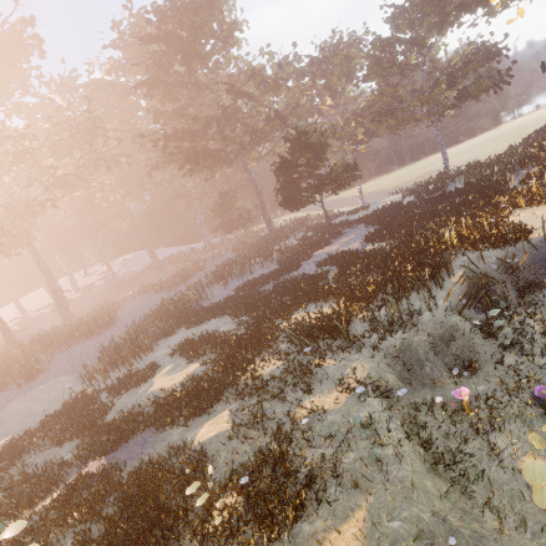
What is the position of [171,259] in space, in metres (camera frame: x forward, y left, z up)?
(70.00, 16.91, 2.17)

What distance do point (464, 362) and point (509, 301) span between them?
399 cm

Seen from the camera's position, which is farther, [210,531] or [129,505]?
[129,505]

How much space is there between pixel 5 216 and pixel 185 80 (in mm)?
22038

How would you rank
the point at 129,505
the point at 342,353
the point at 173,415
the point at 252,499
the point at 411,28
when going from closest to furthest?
1. the point at 252,499
2. the point at 129,505
3. the point at 342,353
4. the point at 173,415
5. the point at 411,28

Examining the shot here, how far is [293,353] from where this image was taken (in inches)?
583

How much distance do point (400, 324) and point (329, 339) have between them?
8.88 ft

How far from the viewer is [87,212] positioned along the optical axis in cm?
6516

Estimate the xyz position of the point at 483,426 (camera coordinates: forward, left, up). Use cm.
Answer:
(870, -484, -354)

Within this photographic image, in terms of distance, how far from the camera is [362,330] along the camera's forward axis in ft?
45.8

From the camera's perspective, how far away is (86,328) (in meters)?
38.8

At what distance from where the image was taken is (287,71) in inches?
1725

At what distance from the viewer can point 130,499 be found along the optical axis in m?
10.4

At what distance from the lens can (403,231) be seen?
76.7 ft

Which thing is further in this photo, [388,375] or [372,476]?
[388,375]

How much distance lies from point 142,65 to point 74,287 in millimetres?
42790

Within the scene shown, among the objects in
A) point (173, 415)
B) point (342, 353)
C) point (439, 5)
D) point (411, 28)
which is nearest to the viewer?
point (342, 353)

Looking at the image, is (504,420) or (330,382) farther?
(330,382)

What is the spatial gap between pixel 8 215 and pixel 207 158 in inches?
785

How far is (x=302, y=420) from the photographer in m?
9.86

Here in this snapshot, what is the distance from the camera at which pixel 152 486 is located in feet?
33.6

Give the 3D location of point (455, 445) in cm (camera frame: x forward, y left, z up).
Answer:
(869, -417, -393)

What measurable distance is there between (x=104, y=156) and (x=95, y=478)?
45.2 meters
